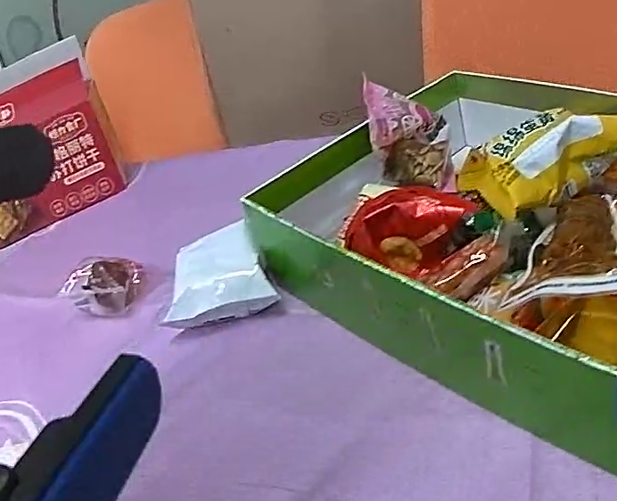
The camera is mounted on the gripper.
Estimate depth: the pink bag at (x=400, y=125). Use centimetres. 31.8cm
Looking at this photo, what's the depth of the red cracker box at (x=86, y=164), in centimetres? 54.3cm
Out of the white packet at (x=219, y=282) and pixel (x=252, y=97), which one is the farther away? pixel (x=252, y=97)
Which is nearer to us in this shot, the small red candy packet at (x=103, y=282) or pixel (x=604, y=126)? pixel (x=604, y=126)
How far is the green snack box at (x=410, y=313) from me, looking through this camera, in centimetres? 23.4cm
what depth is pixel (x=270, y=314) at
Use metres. 0.339m
